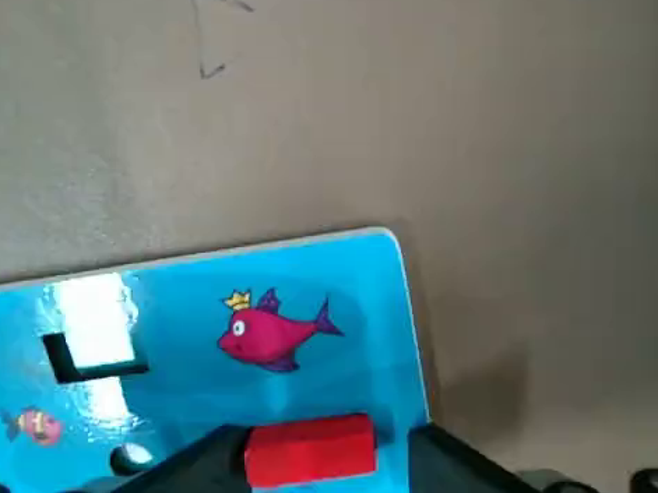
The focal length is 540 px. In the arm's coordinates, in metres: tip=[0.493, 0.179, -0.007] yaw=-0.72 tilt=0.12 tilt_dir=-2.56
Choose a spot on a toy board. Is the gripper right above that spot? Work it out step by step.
Toy board: pixel (327, 379)
Where the gripper would land: (339, 416)
Offset right in the picture ≈ -0.002 m
Offset up in the picture ≈ 0.019 m
Picture right, in the arm's axes = (cos(yaw), sin(yaw)) = (cos(-0.72), sin(-0.72)) = (0.752, -0.659)
Picture up, in the arm's axes = (-sin(yaw), cos(yaw)) = (0.659, 0.752)
Move = offset right × picture right + offset up × picture up = -0.002 × (0.752, -0.659) + 0.019 × (0.659, 0.752) = (0.011, 0.016) m
New position = tip + move = (0.493, 0.179) + (0.011, 0.016) = (0.504, 0.195) m
Distance to move = √(0.011² + 0.016²) = 0.019 m
Lined up (within 0.02 m)? 0.019 < 0.02, so yes
